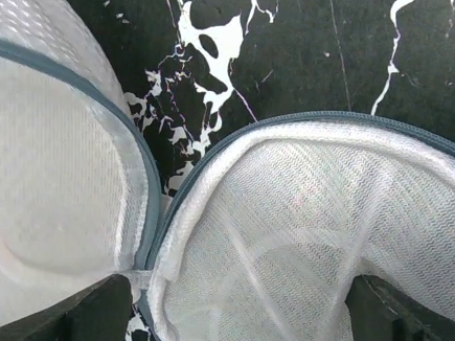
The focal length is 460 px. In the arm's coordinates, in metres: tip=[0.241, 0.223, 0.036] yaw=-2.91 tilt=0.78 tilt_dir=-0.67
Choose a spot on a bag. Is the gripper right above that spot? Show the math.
Bag: at (236, 260)
Going straight down, the gripper lands at: (262, 269)
Error right in the picture ≈ -0.011 m
Error up in the picture ≈ 0.002 m
Picture right, in the arm's axes = (cos(yaw), sin(yaw)) = (cos(-2.91), sin(-2.91)) = (-0.973, -0.230)
Picture up, in the arm's axes = (-sin(yaw), cos(yaw)) = (0.230, -0.973)
Move = error right × picture right + error up × picture up = -0.011 × (-0.973, -0.230) + 0.002 × (0.230, -0.973) = (0.011, 0.001) m
New position = tip + move = (0.241, 0.223) + (0.011, 0.001) = (0.252, 0.224) m
Length of the move = √(0.011² + 0.001²) = 0.011 m
Lined up (within 0.02 m)? 0.011 < 0.02, so yes
